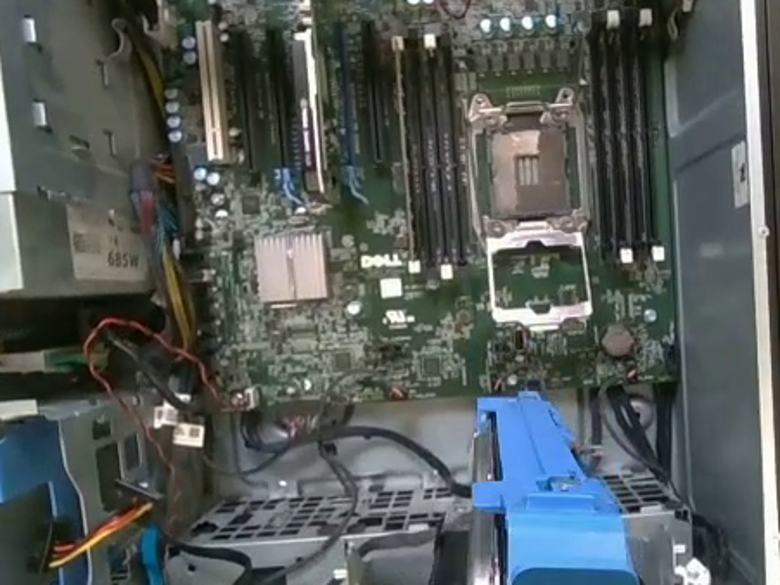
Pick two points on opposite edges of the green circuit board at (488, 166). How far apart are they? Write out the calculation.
True span: about 30.5 cm
Edges: (195, 188), (664, 153)
Span in the image = sqrt((664 - 195)^2 + (188 - 153)^2) = 470 px
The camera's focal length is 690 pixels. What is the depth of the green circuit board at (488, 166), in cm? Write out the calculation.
Depth = focal length * true span / span in the image = 690 * 30.5 / 470 = 44.8 cm
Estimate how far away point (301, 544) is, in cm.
38.3
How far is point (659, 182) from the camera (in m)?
0.45
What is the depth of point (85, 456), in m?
0.34
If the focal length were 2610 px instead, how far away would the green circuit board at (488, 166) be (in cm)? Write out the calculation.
Depth = focal length * true span / span in the image = 2610 * 30.5 / 470 = 169.4 cm
